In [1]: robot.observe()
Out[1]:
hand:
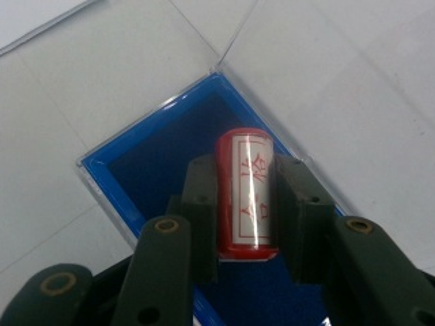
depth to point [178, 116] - 5.8 inches
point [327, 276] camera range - 3.0 inches
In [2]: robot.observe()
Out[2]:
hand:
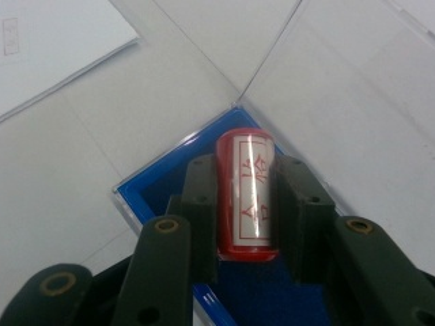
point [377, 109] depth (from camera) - 7.7 inches
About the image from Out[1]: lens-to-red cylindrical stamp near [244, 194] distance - 3.7 inches
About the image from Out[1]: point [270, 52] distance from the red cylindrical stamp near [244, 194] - 4.7 inches
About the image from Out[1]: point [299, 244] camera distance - 3.0 inches
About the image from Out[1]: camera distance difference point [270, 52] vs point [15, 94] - 1.0 inches
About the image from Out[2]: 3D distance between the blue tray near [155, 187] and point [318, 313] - 4.0 inches
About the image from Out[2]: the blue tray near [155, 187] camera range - 6.0 inches
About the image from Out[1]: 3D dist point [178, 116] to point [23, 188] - 3.3 inches
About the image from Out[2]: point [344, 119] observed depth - 7.5 inches
